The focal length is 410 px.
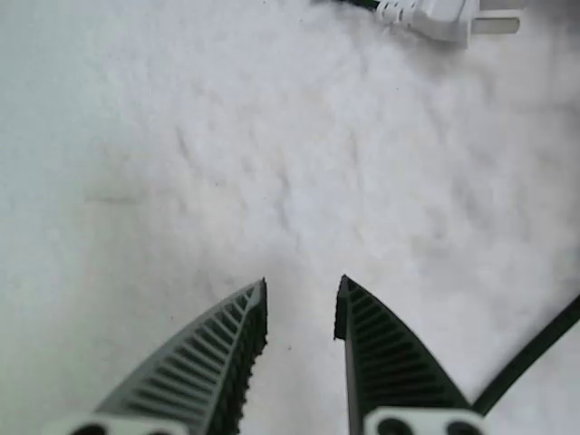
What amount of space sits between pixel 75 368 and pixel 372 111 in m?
0.159

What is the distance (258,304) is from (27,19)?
0.176 metres

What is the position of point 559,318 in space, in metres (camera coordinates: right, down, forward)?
(0.087, 0.033, 0.129)

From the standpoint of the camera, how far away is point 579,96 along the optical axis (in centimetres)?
13.2

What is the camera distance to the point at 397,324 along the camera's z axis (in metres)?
0.106

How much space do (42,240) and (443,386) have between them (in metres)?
0.169

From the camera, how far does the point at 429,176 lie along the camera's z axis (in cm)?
14.3

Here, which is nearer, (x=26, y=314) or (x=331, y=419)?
(x=331, y=419)

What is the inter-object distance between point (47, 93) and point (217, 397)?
6.46 inches

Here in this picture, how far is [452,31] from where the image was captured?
0.444 ft

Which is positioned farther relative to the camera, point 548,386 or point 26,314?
point 26,314

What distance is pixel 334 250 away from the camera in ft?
0.490

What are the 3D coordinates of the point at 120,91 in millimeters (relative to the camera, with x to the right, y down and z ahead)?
(-68, -52, 176)

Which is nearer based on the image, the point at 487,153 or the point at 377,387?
the point at 377,387

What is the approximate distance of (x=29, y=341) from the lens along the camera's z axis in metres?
0.180

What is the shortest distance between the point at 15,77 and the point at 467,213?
0.201 meters

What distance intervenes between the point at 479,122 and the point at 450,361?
0.264ft

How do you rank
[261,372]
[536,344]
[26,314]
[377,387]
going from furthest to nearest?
[26,314], [261,372], [536,344], [377,387]

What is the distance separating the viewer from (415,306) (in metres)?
0.142

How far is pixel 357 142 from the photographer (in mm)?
149

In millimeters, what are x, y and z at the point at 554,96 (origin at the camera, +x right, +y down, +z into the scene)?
(88, -38, 134)

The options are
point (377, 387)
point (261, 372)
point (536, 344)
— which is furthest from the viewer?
point (261, 372)

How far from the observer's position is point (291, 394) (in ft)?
0.496
